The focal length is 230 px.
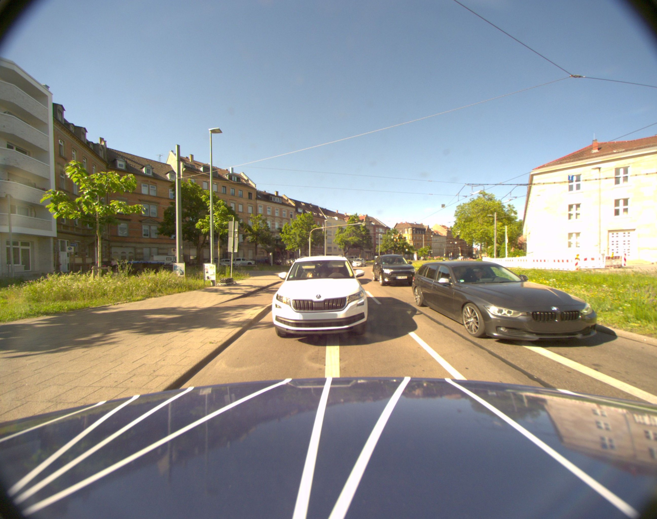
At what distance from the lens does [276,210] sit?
6100 cm

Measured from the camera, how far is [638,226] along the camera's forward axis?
995 inches

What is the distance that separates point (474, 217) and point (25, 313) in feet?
236

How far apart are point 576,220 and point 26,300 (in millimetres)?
45672

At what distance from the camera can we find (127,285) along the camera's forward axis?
28.7 feet

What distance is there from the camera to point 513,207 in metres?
54.8

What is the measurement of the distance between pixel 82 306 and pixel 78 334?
3.61 meters

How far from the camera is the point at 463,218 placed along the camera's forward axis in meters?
57.3

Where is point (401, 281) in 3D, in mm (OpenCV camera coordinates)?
(3569, 979, 11522)

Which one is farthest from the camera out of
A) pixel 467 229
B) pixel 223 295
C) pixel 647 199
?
pixel 467 229

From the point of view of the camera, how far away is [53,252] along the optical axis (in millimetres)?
23629

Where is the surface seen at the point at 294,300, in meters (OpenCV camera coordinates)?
(-0.63, 0.69, 4.12)

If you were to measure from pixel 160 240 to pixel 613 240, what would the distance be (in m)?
64.2

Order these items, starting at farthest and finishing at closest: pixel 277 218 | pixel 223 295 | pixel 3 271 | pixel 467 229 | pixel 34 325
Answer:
pixel 277 218 > pixel 467 229 > pixel 3 271 > pixel 223 295 > pixel 34 325

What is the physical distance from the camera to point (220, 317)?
21.6 feet

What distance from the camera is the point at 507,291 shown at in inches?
184

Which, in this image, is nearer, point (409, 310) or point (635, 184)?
point (409, 310)

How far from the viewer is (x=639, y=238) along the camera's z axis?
25.3 metres

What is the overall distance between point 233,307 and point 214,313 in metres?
0.97

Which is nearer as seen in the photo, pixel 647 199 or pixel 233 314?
pixel 233 314

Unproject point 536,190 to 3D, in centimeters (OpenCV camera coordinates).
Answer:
(2732, -939, 3050)

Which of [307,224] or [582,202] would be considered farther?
[307,224]

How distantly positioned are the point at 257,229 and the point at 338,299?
3665cm
